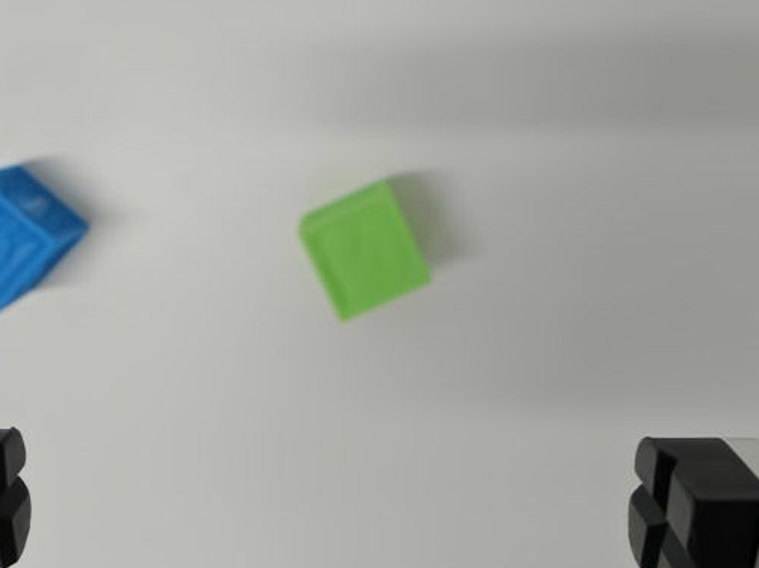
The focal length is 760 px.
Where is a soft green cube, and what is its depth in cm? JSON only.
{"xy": [359, 240], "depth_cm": 39.7}
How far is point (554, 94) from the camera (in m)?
0.433
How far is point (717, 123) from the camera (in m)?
0.435
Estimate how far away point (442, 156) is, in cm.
43.9
